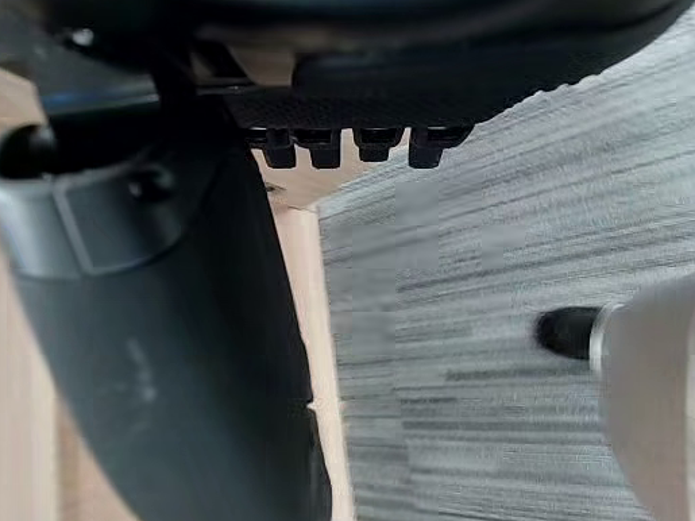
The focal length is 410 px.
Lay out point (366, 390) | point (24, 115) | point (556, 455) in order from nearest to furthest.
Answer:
point (24, 115) < point (556, 455) < point (366, 390)

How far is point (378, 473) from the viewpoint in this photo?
0.69 metres

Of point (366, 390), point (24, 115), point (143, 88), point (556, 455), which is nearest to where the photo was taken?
point (143, 88)

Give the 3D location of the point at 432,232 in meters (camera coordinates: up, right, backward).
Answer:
(0.045, 0.139, -0.661)

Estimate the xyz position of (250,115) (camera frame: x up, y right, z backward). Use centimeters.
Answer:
(2.4, -1.6, -6.9)

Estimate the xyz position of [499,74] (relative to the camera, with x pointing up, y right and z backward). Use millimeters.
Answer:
(27, 22, -59)

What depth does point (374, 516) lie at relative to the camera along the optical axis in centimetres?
68.7

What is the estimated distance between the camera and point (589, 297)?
525 millimetres

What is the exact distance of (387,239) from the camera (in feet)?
2.33

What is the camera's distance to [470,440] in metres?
0.60

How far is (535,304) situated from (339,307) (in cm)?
34.1

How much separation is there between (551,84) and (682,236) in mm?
549

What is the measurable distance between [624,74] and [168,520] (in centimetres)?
66.1

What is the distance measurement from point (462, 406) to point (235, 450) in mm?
610

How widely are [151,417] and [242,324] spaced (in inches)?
0.71

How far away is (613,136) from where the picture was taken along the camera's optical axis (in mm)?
521

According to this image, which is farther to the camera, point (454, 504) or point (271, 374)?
point (454, 504)

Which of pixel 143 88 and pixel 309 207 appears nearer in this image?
pixel 143 88

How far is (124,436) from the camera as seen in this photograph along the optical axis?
62 mm

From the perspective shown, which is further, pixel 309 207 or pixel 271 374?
pixel 309 207

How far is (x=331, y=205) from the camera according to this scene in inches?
31.08

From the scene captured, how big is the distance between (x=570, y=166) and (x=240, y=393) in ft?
1.97

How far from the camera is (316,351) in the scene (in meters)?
0.74
